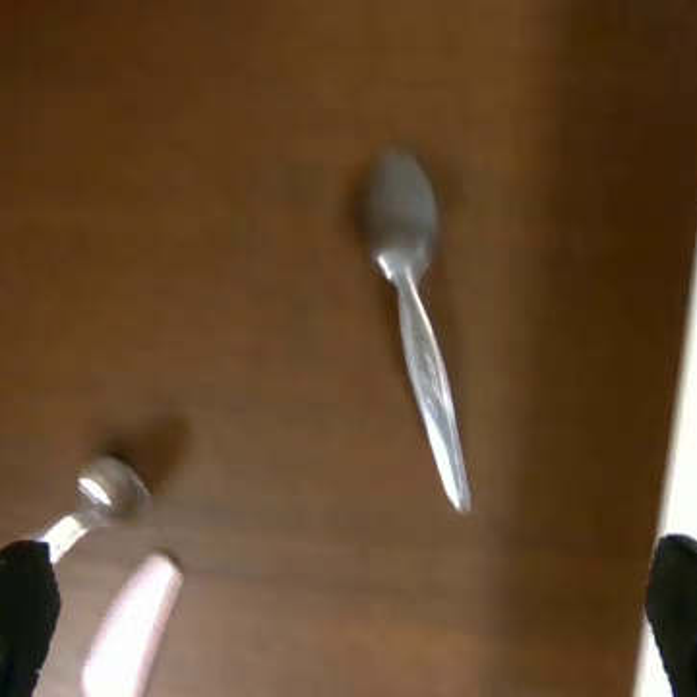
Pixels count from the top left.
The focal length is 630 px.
Sideways move to line up with the spoon @ (403, 219), please. Give it in inches.
Answer:
Should be 0.7 inches right.
How far is it, along the gripper's heading, from the fingertips to the spoon @ (403, 219), in inches?
Answer:
It's 5.9 inches.
in my own camera frame should I move up or down so I'm pointing straight at the spoon @ (403, 219)
Answer:
I'd say up.
